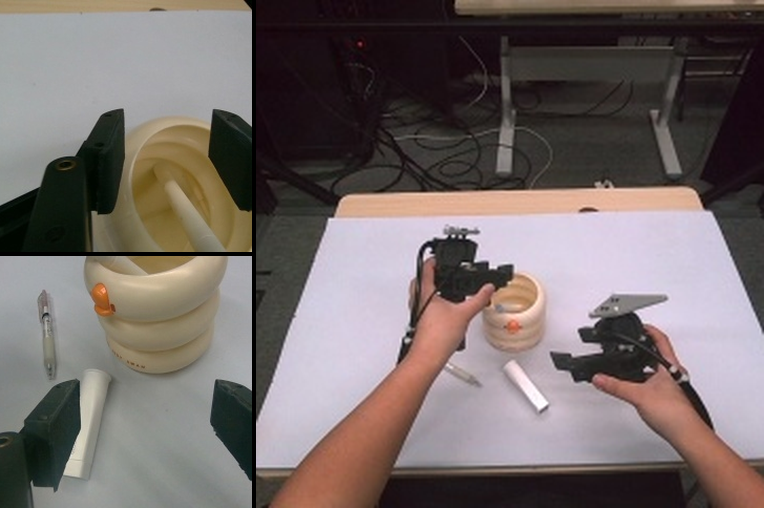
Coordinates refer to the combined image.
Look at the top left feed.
For the pen located at [187, 215] versus the point at [89, 156], closer to the camera is the point at [89, 156].
A straight line from the point at [202, 28] to the pen located at [187, 215] would be 33.3 cm long.
Between the point at [90, 51] and the point at [101, 183], the distance is 23.9 cm.
In camera coordinates, the point at [188, 124] has a depth of 14.1 cm.
The point at [4, 136] has a depth from the camera of 21.7 cm.
The point at [90, 51] lies at roughly 28.9 cm from the camera.
Of the point at [69, 97] and the point at [202, 28], the more distant from the viewpoint is the point at [202, 28].
From the viewpoint of this photo, the point at [101, 183] is 7.9 cm away.
